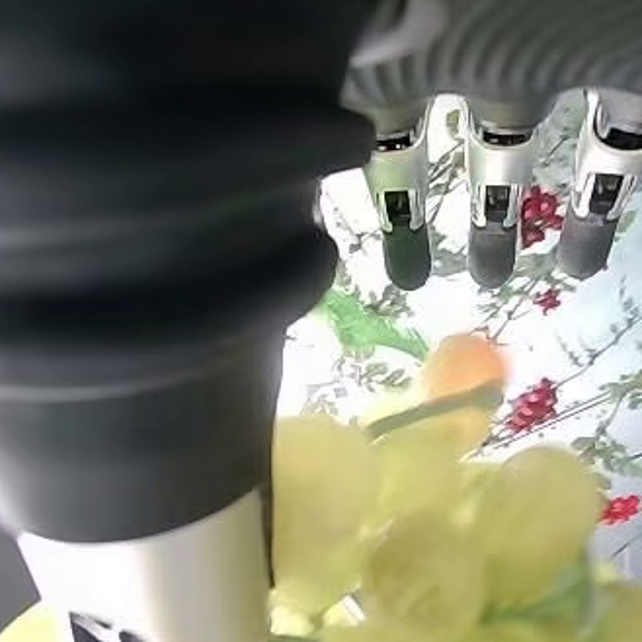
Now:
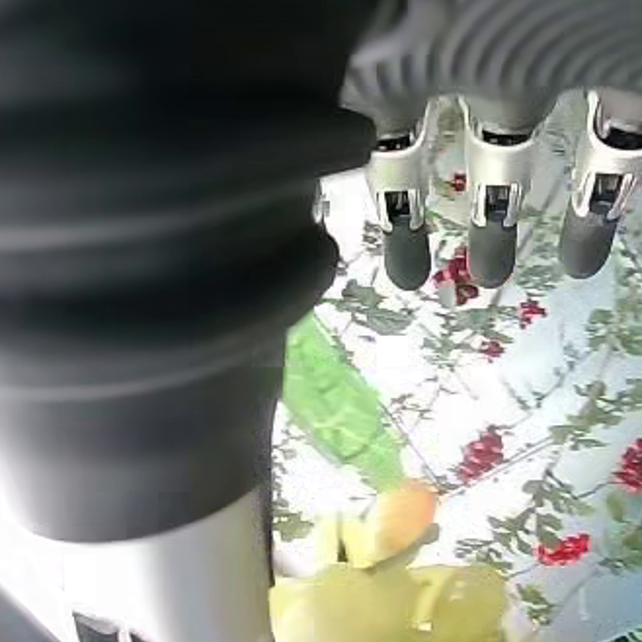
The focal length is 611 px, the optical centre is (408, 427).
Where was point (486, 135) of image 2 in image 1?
on the gripper
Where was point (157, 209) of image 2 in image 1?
on the gripper
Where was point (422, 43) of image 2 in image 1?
on the gripper
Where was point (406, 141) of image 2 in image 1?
on the gripper
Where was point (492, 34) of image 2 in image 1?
on the gripper
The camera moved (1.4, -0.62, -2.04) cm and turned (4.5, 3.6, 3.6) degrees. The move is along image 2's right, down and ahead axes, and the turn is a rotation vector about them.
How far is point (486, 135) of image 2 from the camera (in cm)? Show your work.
In image 1: it moves with the camera, so can't triangulate
Depth by eye ≈ 15.6 cm
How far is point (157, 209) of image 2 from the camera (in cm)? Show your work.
In image 1: it moves with the camera, so can't triangulate
Depth by eye ≈ 5.1 cm
